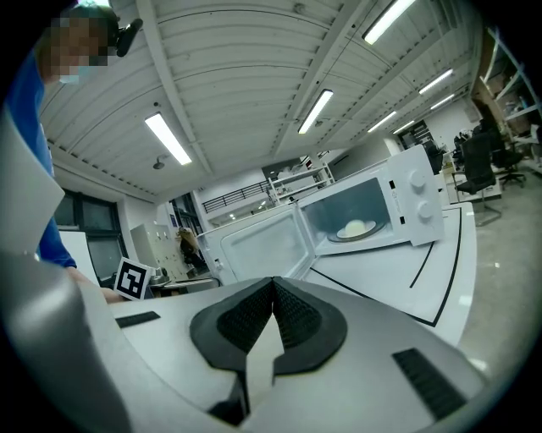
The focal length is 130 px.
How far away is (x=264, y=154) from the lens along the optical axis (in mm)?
3751

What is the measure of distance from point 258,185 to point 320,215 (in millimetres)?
4207

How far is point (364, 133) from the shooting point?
3.69 metres

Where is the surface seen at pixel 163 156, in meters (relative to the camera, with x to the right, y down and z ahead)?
(-2.135, -1.154, 1.891)

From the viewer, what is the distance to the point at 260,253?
35.1 centimetres

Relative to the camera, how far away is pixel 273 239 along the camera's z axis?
1.278ft

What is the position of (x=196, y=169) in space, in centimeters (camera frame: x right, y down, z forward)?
(-200.5, -119.5, 293.2)

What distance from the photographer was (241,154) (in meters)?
3.25

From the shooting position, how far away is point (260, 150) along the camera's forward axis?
11.403 feet

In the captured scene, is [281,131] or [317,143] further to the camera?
[317,143]

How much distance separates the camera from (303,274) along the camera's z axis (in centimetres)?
42.1

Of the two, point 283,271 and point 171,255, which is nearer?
point 283,271

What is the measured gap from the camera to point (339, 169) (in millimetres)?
4839

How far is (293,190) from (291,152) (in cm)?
135.4

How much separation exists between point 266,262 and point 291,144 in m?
4.10

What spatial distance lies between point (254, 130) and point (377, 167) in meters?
2.91

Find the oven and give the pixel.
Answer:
(406, 203)

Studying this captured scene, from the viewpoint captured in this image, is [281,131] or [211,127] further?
[281,131]
